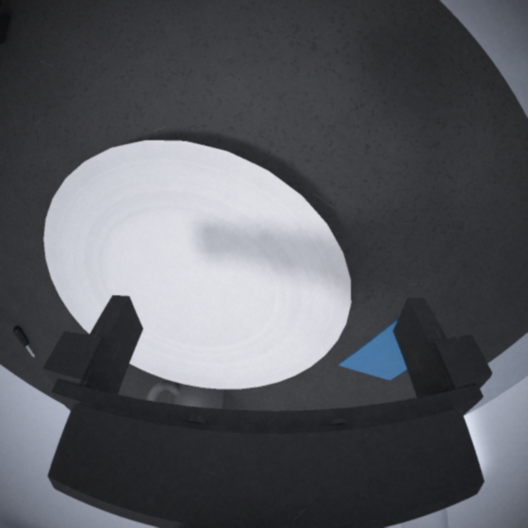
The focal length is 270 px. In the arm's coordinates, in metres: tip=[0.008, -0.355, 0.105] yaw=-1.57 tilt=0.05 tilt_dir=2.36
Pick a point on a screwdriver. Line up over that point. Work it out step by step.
Screwdriver: at (23, 338)
Spot straight below the gripper: (273, 231)
Offset right in the image ≈ -0.383 m
Offset up in the image ≈ -0.185 m
Image right, in the arm's axes = (cos(yaw), sin(yaw)) = (cos(-1.57), sin(-1.57)) = (0.001, -1.000)
Image up, in the arm's axes = (-sin(yaw), cos(yaw)) = (1.000, 0.001)
Move = offset right × image right + offset up × image up = -0.383 × (0.001, -1.000) + (-0.185) × (1.000, 0.001) = (-0.185, 0.383) m
Target = tip + move = (0.008, -0.355) + (-0.185, 0.383) = (-0.177, 0.028) m
Distance to move = √((-0.185)² + 0.383²) = 0.425 m
Lined up before the move (within 0.02 m)? 0.425 ≥ 0.02, so no
